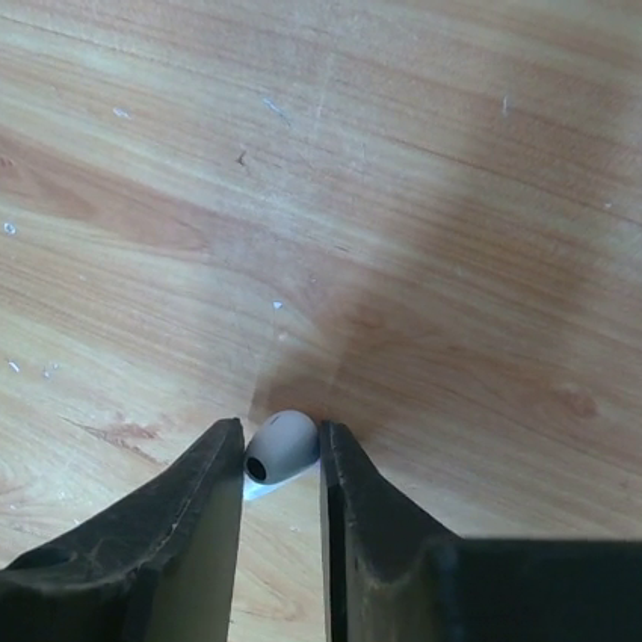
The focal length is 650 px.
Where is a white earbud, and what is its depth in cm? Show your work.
Position in the image: (280, 456)
Endpoints: (264, 424), (297, 473)
Span in the image = √((297 − 264)² + (473 − 424)²) = 59 px
Physical span ≈ 1.3 cm
Depth = focal length × physical span / span in the image = 650 × 1.3 / 59 = 14.3 cm
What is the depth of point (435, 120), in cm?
11.2
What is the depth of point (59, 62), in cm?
13.1
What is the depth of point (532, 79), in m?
0.10
